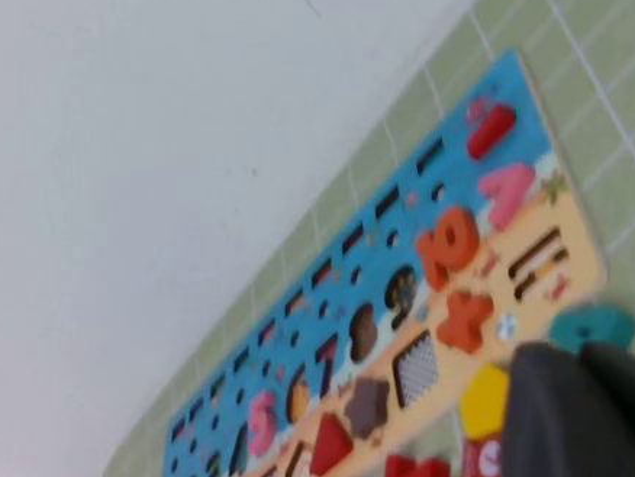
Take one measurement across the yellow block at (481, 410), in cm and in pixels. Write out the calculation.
Real size ≈ 3.8 cm
Edges: (478, 439), (488, 364)
Apparent size = √((488 - 478)² + (439 - 364)²) = 76 px
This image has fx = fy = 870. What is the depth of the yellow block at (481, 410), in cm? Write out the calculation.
Depth = focal length · real size / apparent size = 870 · 3.8 / 76 = 43.5 cm
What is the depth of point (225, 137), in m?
0.675
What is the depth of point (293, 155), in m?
0.688
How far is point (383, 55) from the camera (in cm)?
64.1
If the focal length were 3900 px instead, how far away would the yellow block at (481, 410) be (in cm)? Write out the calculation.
Depth = focal length · real size / apparent size = 3900 · 3.8 / 76 = 195.0 cm
